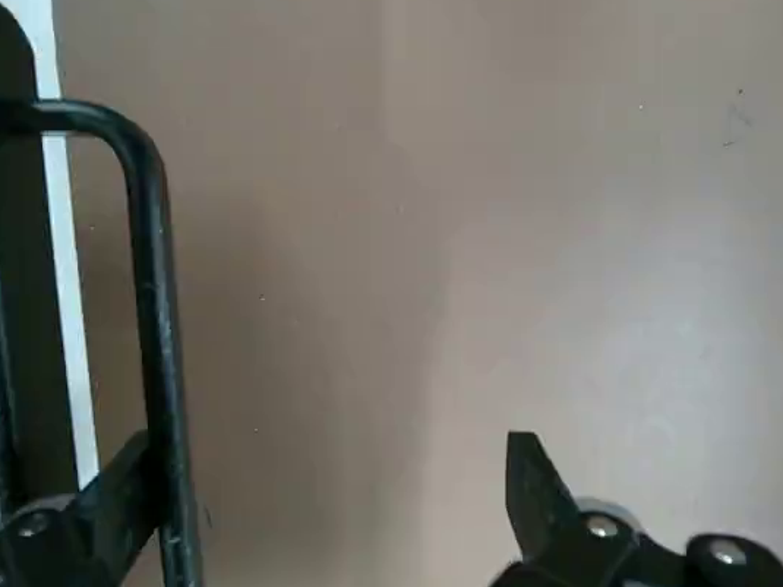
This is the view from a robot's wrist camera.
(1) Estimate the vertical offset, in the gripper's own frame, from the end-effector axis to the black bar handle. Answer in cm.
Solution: 8.4 up
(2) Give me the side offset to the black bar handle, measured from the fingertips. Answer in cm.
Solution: 5.7 to the left
